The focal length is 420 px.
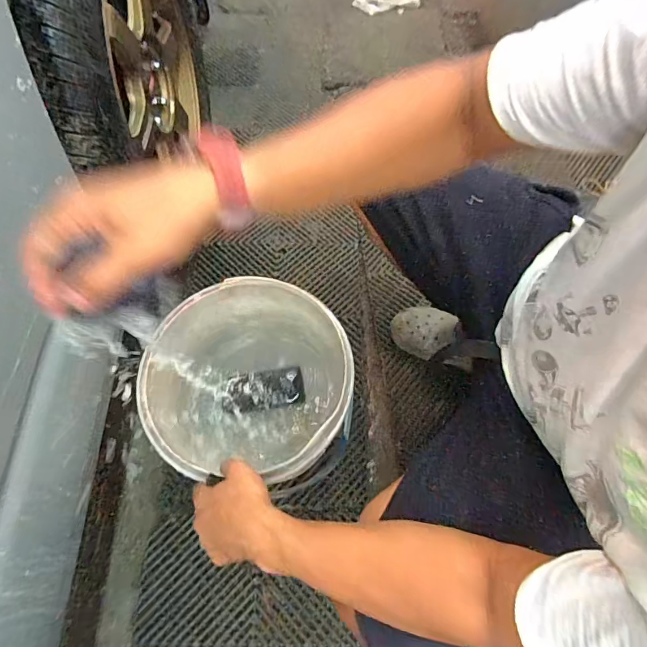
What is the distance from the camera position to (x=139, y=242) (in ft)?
0.975

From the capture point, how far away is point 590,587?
0.278 metres

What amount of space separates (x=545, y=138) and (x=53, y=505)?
585 mm

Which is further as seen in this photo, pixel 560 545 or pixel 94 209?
pixel 560 545

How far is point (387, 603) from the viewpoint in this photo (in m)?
0.373

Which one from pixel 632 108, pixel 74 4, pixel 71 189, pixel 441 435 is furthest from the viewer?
pixel 441 435

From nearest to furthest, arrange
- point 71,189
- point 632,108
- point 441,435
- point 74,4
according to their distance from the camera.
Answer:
point 632,108, point 71,189, point 74,4, point 441,435

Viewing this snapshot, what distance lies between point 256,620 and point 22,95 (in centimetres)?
80.1

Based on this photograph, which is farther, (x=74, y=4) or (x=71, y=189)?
(x=74, y=4)

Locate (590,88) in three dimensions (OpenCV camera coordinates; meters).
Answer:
(0.165, -0.146, 0.261)

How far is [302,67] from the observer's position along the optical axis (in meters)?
1.316

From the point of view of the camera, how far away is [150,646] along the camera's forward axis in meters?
0.698

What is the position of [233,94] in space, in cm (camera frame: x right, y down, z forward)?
(-27.2, -69.0, 127.2)

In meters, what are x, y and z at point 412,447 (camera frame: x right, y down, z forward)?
(0.179, 0.248, 0.845)

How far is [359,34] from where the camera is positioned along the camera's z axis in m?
1.317

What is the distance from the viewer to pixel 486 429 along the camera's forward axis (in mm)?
844

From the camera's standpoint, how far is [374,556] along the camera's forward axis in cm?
39.1

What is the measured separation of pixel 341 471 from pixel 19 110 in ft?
2.359

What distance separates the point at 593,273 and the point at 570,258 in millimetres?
34

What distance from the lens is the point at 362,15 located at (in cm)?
150.1

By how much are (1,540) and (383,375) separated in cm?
67.2

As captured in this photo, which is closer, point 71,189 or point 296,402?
point 71,189

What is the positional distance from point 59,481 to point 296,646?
489mm
